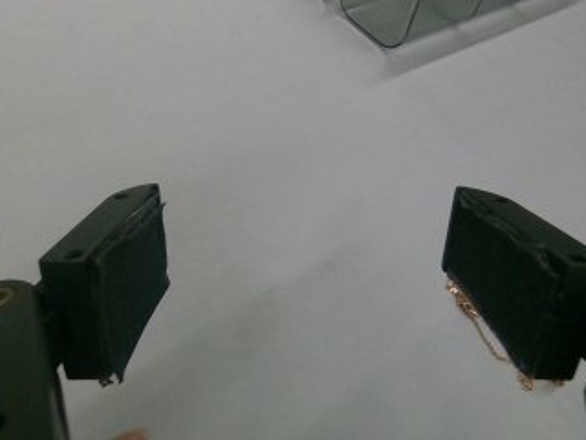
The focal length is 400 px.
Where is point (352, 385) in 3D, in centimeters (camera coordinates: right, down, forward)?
(2.0, 5.6, 13.4)

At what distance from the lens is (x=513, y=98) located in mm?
231

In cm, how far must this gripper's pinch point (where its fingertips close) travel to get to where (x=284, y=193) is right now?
6.9

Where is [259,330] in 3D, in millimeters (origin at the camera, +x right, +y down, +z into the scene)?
(-12, 39, 141)

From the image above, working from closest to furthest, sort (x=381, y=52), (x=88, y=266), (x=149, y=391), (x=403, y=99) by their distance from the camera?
(x=88, y=266) < (x=149, y=391) < (x=403, y=99) < (x=381, y=52)

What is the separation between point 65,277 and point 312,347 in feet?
0.301

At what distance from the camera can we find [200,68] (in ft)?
0.708

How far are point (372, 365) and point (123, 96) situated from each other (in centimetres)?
17.1

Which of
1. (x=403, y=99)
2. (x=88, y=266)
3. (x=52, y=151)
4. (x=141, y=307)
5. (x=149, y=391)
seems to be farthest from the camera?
(x=403, y=99)

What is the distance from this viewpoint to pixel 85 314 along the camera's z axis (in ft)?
0.235

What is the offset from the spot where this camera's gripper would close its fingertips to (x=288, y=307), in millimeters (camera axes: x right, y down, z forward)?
(-3, 37, 39)

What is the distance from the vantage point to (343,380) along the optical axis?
13.5 centimetres

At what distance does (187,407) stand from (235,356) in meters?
0.022

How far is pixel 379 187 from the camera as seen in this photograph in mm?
184

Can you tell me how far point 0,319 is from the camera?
0.062m

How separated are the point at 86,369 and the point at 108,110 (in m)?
0.151

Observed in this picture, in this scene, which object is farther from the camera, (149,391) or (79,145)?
(79,145)

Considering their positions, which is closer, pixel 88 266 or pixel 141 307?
pixel 88 266

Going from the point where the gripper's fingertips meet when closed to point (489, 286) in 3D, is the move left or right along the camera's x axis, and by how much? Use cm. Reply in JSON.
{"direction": "right", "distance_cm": 4.3}

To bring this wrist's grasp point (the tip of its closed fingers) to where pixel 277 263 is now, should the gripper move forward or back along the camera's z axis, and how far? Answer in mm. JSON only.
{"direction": "forward", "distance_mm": 49}

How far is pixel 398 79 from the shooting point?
0.229m

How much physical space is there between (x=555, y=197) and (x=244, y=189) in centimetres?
14.8

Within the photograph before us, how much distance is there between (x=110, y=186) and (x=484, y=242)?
5.70 inches

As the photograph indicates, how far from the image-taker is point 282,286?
151 millimetres

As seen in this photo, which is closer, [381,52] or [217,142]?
[217,142]

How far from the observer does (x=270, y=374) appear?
13.3 centimetres

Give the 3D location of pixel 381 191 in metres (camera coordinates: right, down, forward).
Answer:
(0.040, -0.013, 0.182)
